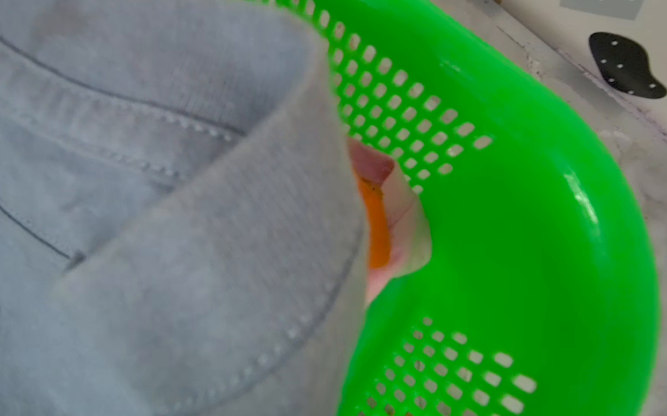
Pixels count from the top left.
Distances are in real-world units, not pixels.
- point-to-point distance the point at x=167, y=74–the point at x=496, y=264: 0.15 m
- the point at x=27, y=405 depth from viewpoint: 0.10 m
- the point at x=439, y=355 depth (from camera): 0.18 m
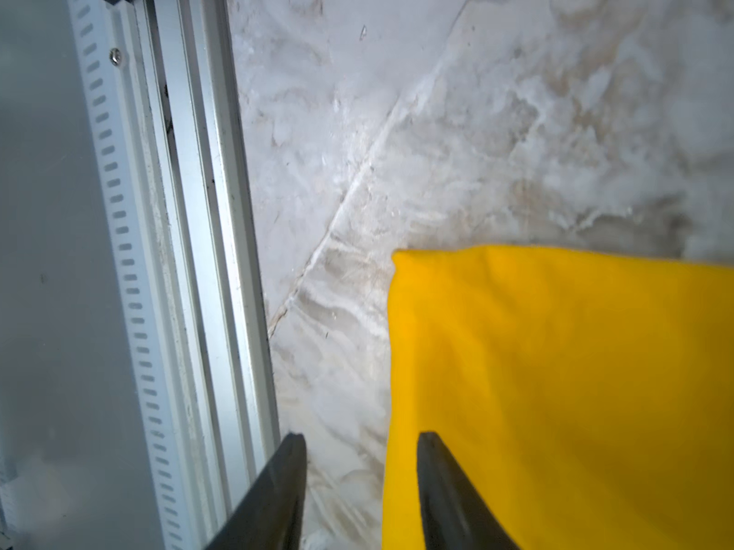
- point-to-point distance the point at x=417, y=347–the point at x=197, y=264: 0.16 m
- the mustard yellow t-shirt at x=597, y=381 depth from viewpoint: 0.12 m
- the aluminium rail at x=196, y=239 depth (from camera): 0.20 m
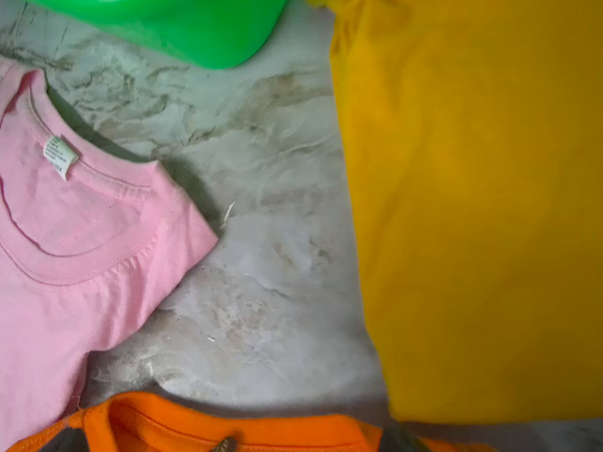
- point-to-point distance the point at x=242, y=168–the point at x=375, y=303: 0.10 m
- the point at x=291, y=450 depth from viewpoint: 0.15 m
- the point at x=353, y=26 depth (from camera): 0.17 m
